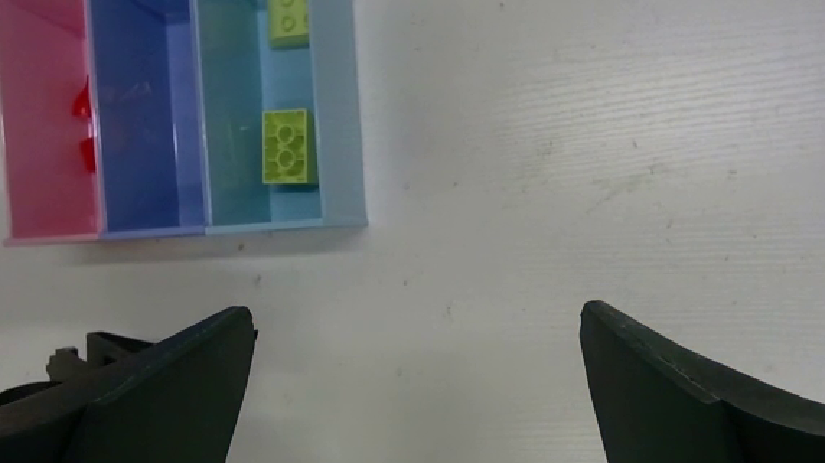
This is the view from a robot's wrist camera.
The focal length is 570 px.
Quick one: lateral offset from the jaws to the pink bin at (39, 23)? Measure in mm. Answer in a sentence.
The lateral offset of the pink bin at (39, 23) from the gripper fingertips is 269 mm left.

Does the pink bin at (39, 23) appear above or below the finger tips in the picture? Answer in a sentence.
The pink bin at (39, 23) appears above the finger tips in the picture.

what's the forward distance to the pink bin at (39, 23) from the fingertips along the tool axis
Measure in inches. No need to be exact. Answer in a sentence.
The remaining forward travel before the fingers are even with the pink bin at (39, 23) is 11 in.

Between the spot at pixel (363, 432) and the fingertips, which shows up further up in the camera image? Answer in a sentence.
In the camera image, the fingertips appear further up.

